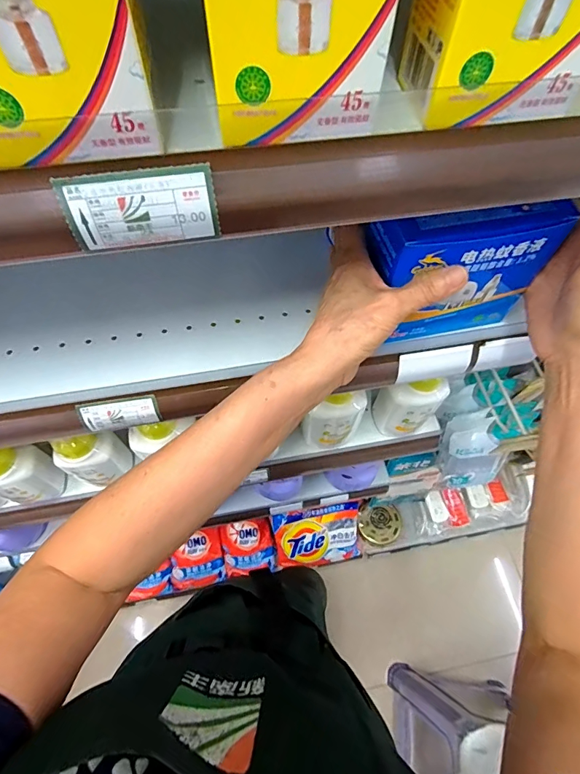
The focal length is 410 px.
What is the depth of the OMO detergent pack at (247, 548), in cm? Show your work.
Edge pixels: (237, 521), (247, 575)
True span ≈ 15.8 cm
Apparent span = √((247 - 237)² + (575 - 521)²) = 55 px
Distance = focal length × true span / apparent span = 410 × 15.8 / 55 = 117.8 cm
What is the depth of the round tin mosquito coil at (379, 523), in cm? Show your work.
Edge pixels: (380, 504), (379, 548)
True span ≈ 13.9 cm
Apparent span = √((380 - 379)² + (548 - 504)²) = 44 px
Distance = focal length × true span / apparent span = 410 × 13.9 / 44 = 129.5 cm
